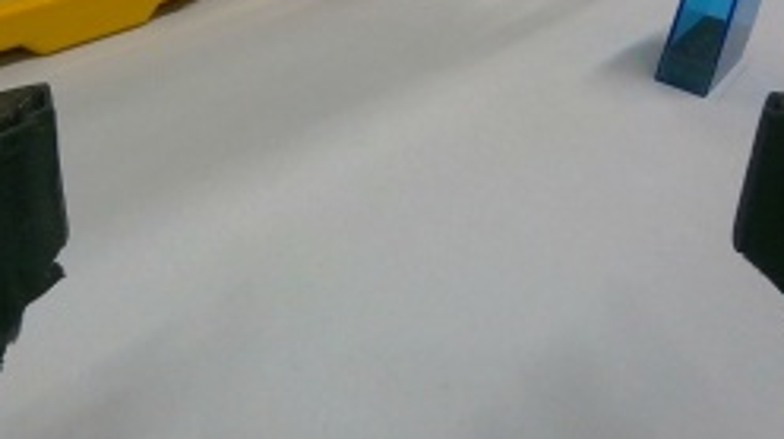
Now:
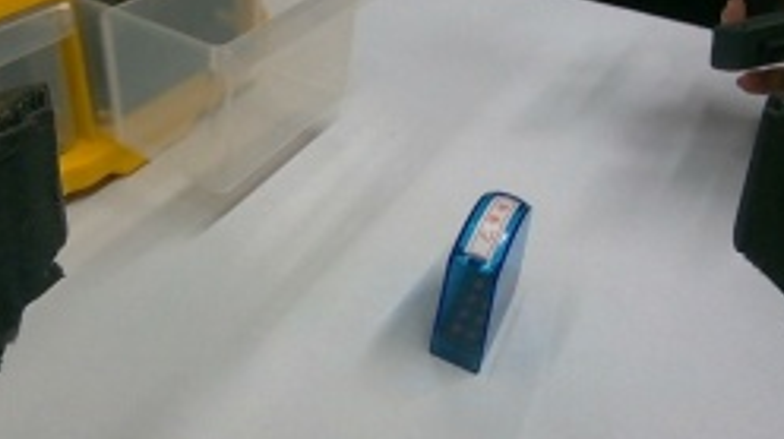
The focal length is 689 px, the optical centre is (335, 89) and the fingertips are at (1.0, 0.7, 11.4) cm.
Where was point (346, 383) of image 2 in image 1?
[572, 89]
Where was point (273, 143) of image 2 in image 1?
out of view
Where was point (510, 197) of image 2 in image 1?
out of view
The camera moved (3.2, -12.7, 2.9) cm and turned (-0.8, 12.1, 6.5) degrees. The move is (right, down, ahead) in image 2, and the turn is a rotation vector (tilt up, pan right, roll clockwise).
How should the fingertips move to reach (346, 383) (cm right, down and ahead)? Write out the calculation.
In image 1: (572, 89)
Lens distortion: small
With the camera's turn undone = (572, 89) rotated by (0.8, -12.1, -6.5) degrees = (417, 62)
Disparity in y = 62 - 383 = -321 px
Pixels from centre = 62 - 89 = -27 px
Depth = (focal length * move down - pixels from centre * move ahead) / disparity = (689 * (-12.7) - (-27) * 2.9) / (-321) = (-8750.3 - (-78.3)) / (-321) = -8672 / (-321) = 27.0 cm
Right of the camera = (x - centre x) * depth / focal length = (346 - 335) * 27.0 / 689 = 0.4 cm
Down from the camera = (y - centre y) * depth / focal length = (383 - 89) * 27.0 / 689 = 11.5 cm
Offset = (right, down, depth) - fingertips = (0.4, 11.5, 27.0) - (1.0, 0.7, 11.4) = (-0.6, 10.8, 15.6) cm
Between the fingers? no
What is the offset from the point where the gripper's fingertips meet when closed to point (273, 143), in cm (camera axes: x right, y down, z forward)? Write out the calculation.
In image 1: out of view, so can't triangulate
Depth ~ 34.6 cm
Right of the camera = (x - centre x) * depth / focal length = (273 - 335) * 34.6 / 689 = -3.1 cm
Down from the camera = (y - centre y) * depth / focal length = (143 - 89) * 34.6 / 689 = 2.7 cm
Offset = (right, down, depth) - fingertips = (-3.1, 2.7, 34.6) - (1.0, 0.7, 11.4) = (-4.1, 2.0, 23.2) cm
Between the fingers? no
